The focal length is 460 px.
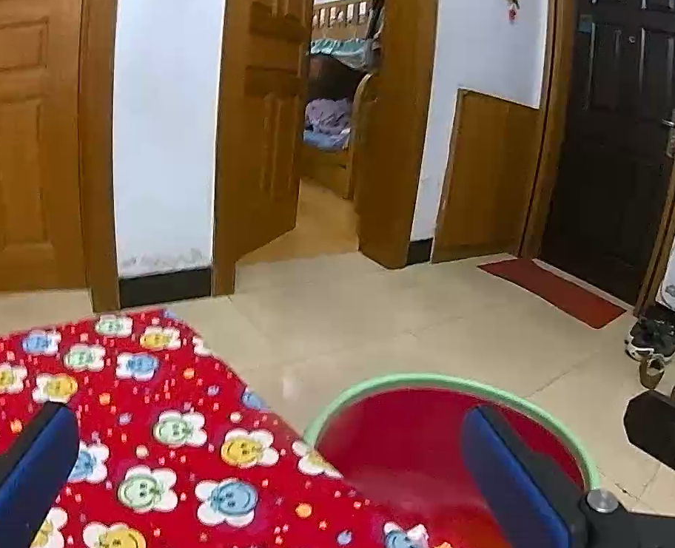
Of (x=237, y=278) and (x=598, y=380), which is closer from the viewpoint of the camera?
(x=598, y=380)

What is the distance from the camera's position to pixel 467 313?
182.7 cm

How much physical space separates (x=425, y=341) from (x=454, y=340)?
0.114 metres

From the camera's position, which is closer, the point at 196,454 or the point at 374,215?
the point at 196,454

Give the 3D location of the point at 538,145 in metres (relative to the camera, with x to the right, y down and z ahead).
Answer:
(1.191, -0.737, 2.404)

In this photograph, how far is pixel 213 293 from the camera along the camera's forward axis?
1.682 m

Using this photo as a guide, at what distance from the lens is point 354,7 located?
3.438m

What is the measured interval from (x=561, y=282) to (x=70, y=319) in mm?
2364

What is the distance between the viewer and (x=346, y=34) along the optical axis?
358.8cm

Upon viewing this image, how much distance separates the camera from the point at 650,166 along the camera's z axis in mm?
1939

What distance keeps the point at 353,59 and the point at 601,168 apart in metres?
2.191

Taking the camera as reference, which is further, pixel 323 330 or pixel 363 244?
pixel 363 244

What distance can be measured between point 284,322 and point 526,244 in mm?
1726

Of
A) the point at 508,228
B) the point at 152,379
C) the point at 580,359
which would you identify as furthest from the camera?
the point at 508,228

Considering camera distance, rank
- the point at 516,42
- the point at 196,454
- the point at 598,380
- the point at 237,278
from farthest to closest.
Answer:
the point at 516,42
the point at 237,278
the point at 598,380
the point at 196,454

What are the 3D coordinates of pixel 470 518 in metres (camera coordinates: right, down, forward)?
(0.165, 0.284, 0.464)

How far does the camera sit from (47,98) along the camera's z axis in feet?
4.114

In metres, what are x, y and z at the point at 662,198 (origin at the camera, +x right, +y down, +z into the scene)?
(1.709, -0.382, 1.903)

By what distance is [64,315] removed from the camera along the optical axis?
1380mm

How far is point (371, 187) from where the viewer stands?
2.264m

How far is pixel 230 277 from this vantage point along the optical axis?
1705mm

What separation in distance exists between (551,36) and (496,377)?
1999 millimetres

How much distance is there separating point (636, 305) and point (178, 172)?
2.248 m
